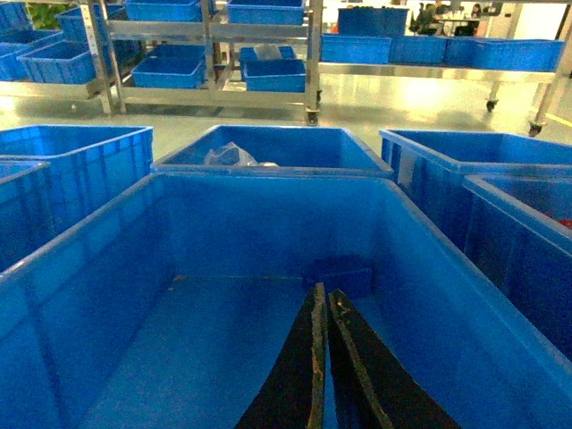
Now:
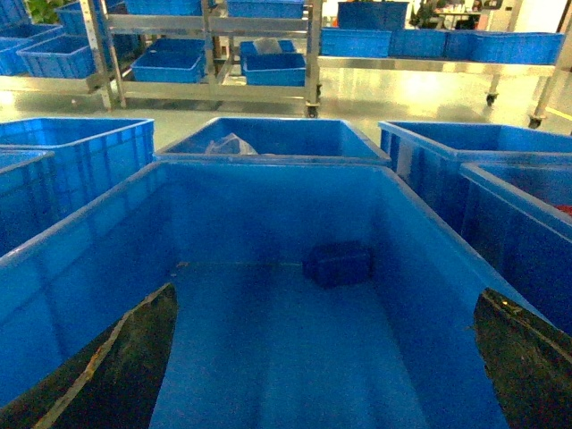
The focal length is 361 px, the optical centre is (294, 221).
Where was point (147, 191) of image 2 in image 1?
[143, 205]
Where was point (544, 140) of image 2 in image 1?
[547, 151]
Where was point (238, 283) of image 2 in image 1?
[236, 298]
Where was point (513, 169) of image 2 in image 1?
[516, 182]
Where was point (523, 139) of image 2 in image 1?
[526, 150]
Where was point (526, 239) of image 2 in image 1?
[534, 257]
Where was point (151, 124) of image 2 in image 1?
[150, 132]
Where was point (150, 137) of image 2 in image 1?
[149, 145]
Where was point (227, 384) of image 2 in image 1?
[225, 407]
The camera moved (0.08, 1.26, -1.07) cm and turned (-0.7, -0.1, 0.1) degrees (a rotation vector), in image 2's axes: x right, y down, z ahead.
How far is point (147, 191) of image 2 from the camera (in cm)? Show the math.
In image 1: (143, 205)
Lens distortion: small
Corrected for the turn = (143, 205) rotated by (0.7, 0.1, -0.1) degrees = (144, 201)
Shift in y = 201 - 191 = 10 px
Pixels from centre = 201 - 221 = -20 px
Depth = (focal length × move down - pixels from centre × move ahead) / shift = (361 × 1.26 - (-20) × (-1.07)) / 10 = (454.86 - 21.4) / 10 = 433.46 / 10 = 43.3 cm
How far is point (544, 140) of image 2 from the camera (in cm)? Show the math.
In image 1: (547, 151)
Lens distortion: small
Corrected for the turn = (547, 151) rotated by (0.7, 0.1, -0.1) degrees = (548, 146)
Shift in y = 146 - 140 = 6 px, too small to triangulate
Depth ≈ 79.9 cm
